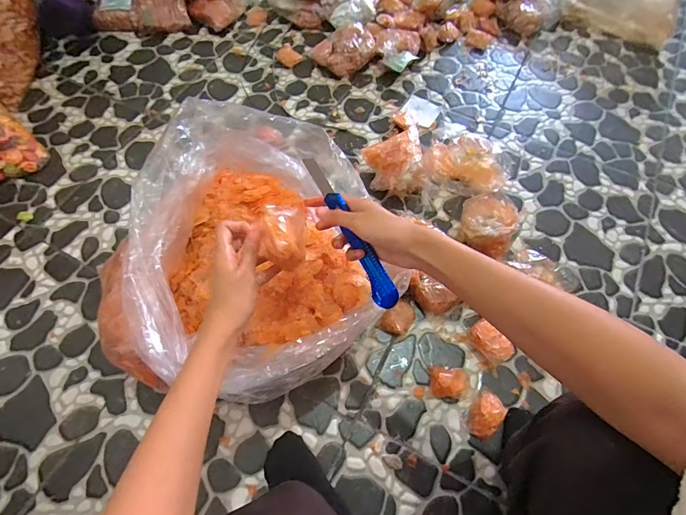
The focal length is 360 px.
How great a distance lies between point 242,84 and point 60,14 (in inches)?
19.97

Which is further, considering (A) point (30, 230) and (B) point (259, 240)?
(A) point (30, 230)

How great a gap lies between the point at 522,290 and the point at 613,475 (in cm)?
15.3

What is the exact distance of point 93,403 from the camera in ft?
2.060

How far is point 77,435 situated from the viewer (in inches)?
23.89

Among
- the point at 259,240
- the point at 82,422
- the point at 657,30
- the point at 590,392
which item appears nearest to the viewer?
the point at 590,392

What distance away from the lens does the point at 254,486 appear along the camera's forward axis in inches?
22.97

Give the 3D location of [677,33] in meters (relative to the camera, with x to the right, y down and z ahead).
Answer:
(0.924, -0.619, 0.997)

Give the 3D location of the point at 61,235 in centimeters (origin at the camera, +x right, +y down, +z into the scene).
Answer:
(-59.4, -4.7, 76.4)

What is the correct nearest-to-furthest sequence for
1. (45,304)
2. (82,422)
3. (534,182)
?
(82,422)
(45,304)
(534,182)

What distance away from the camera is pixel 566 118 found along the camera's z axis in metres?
0.913

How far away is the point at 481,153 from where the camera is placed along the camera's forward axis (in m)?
0.817

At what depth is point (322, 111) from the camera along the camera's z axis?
0.928 meters

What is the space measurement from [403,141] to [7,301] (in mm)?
852

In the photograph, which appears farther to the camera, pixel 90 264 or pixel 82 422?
pixel 90 264

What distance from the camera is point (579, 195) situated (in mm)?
823

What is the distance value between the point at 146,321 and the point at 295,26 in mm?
967

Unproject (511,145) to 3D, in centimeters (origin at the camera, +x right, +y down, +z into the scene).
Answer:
(41.4, -27.3, 88.6)

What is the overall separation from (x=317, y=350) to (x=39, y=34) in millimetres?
1135

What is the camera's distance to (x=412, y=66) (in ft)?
3.234

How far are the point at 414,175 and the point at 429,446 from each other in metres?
0.515

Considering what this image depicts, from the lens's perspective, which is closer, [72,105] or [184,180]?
[184,180]

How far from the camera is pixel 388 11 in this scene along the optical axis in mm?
1019
